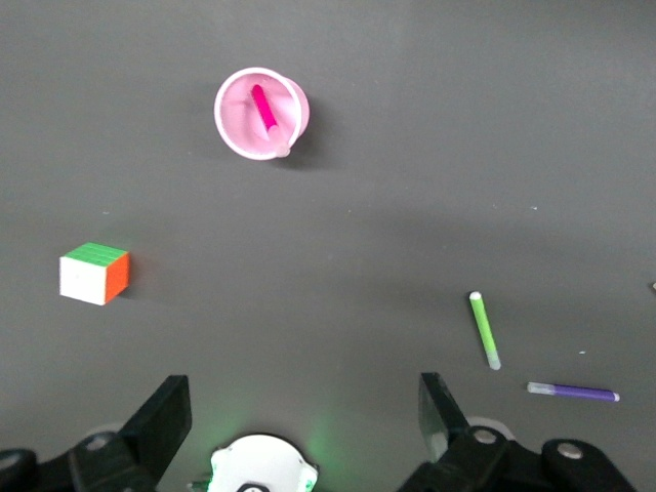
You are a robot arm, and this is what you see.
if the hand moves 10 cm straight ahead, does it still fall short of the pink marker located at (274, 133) Yes
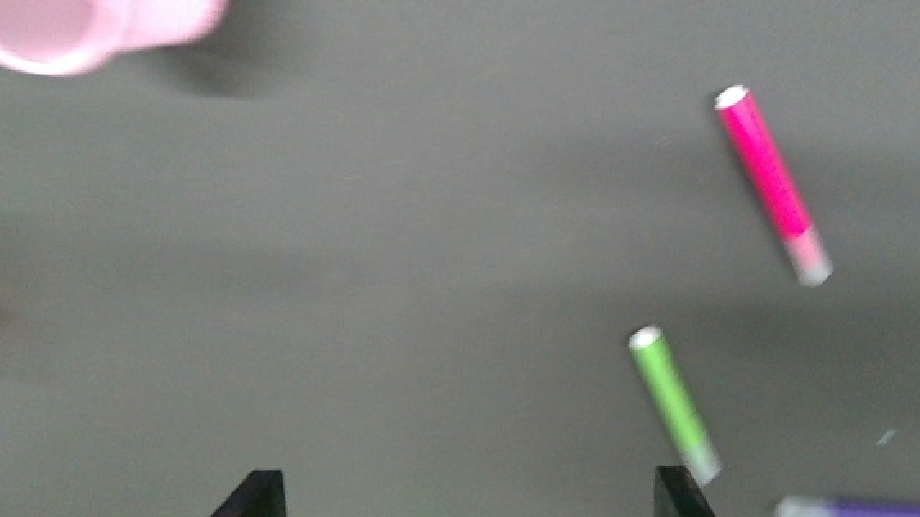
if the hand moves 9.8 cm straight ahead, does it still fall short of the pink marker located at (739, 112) Yes
